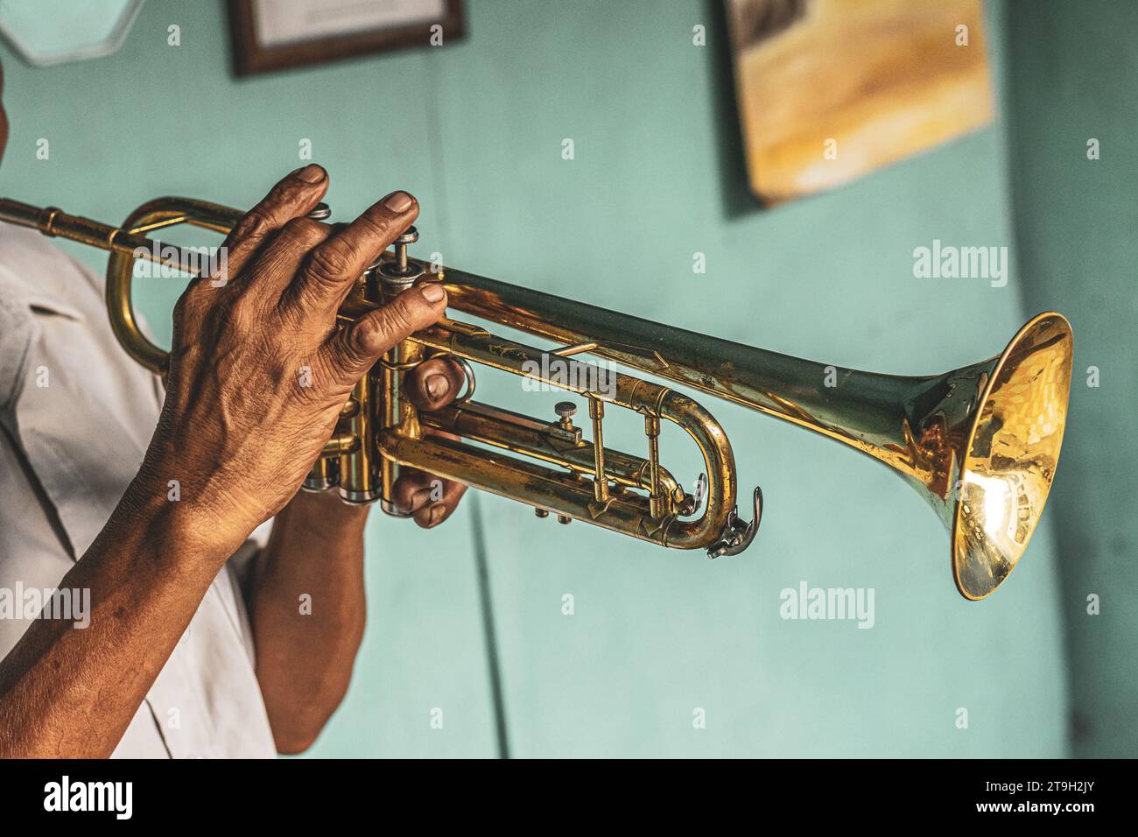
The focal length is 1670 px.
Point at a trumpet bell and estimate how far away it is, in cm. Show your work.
Position in the image: (1012, 455)
Endpoints: (971, 597), (1050, 312)
Apparent span = sqrt((1050 - 971)^2 + (597 - 312)^2) = 296 px
Physical span ≈ 12.2 cm
Distance from the camera = focal length * physical span / apparent span = 1670 * 12.2 / 296 = 68.8 cm
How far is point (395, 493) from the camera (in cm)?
73.1
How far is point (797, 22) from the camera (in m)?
0.93
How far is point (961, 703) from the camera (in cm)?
103.8
